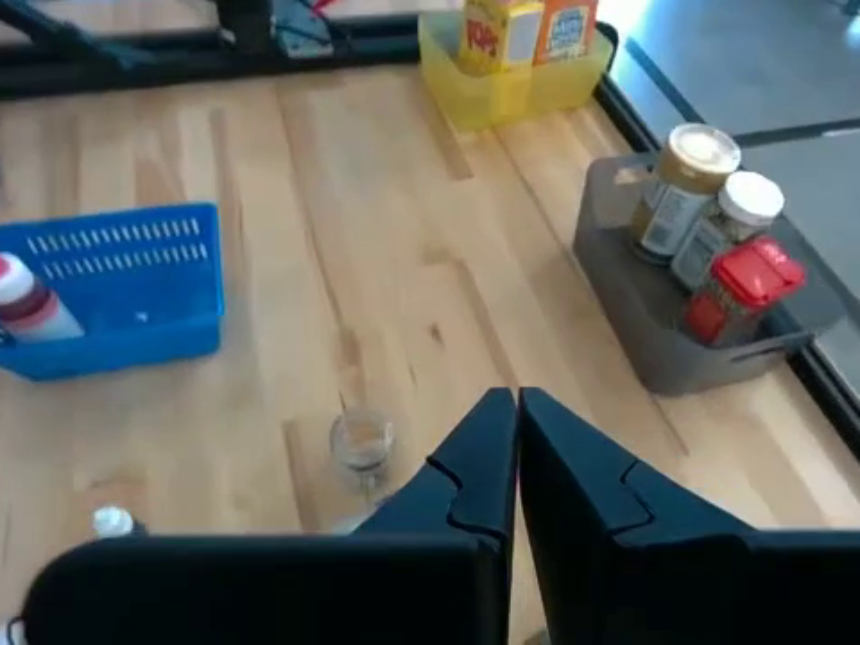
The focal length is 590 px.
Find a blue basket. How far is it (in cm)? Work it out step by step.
Location: (126, 262)
Endpoints: (81, 217), (99, 372)
Apparent size = sqrt((99 - 81)^2 + (372 - 217)^2) = 156 px
Real size: about 11.5 cm
Depth = focal length * real size / apparent size = 590 * 11.5 / 156 = 43.5 cm
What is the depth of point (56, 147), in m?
0.537
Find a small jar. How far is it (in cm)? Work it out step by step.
Location: (748, 206)
Endpoints: (686, 286), (766, 178)
Apparent size = sqrt((766 - 686)^2 + (286 - 178)^2) = 134 px
Real size: about 10.5 cm
Depth = focal length * real size / apparent size = 590 * 10.5 / 134 = 46.2 cm
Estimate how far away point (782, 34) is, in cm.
264.9
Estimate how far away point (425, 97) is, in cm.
64.1
